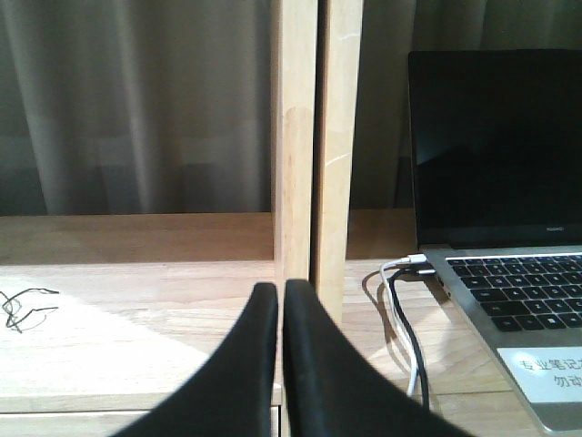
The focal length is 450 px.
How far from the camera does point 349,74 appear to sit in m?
0.25

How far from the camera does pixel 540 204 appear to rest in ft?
1.65

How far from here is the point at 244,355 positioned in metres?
0.08

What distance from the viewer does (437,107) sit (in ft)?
1.64

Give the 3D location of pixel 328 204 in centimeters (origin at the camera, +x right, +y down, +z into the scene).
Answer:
(3.0, 0.2, 27.5)

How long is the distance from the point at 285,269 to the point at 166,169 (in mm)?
418

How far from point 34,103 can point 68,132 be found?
0.06m

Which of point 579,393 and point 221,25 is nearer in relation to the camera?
point 579,393

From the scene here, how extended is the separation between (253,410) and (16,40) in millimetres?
646

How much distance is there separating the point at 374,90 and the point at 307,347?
1.884ft

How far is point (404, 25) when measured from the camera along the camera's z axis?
590 millimetres

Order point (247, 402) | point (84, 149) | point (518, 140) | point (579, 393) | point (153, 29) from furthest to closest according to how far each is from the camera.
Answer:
point (84, 149)
point (153, 29)
point (518, 140)
point (579, 393)
point (247, 402)

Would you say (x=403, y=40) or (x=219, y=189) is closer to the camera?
(x=403, y=40)

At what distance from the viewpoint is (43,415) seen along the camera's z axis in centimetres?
31.9

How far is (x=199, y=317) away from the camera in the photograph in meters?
0.40

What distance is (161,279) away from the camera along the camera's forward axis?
452 millimetres

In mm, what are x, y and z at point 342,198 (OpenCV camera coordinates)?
(38, -1, 274)

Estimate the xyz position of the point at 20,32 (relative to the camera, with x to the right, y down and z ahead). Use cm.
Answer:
(-32.5, -21.1, 56.7)

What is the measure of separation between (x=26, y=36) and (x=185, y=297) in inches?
15.86

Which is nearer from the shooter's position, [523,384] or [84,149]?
[523,384]

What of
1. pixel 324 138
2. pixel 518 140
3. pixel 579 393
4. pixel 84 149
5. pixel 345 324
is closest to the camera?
pixel 324 138

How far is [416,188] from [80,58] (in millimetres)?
453

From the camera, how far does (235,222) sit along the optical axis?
1.917ft
